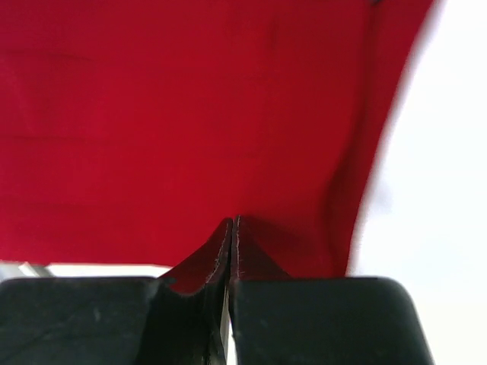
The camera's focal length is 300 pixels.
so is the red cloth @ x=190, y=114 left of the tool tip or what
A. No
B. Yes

B. Yes

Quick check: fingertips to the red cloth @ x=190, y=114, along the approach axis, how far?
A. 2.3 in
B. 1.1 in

A. 2.3 in

